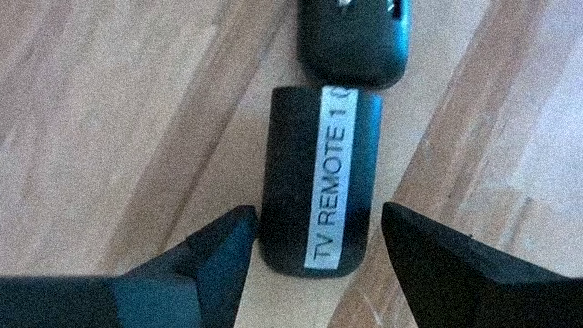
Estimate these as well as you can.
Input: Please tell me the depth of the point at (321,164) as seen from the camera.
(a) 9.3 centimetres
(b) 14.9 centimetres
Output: a
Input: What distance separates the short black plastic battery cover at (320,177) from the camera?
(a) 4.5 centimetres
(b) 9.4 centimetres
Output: b
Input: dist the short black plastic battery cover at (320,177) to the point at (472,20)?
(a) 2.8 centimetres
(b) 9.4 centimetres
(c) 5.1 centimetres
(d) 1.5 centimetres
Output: b
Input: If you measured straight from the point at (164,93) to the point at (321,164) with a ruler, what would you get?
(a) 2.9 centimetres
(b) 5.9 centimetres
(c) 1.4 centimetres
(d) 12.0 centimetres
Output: b
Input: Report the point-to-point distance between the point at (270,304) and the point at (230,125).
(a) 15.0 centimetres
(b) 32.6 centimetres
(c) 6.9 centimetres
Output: c
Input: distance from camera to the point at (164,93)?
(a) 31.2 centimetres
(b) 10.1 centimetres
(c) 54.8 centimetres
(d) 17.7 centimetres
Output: b
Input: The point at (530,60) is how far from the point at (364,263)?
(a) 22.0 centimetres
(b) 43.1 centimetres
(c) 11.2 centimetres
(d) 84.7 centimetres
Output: c
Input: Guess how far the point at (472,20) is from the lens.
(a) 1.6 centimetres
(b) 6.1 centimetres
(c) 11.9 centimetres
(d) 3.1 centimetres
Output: c
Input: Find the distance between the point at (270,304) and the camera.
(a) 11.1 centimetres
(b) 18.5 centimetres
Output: a
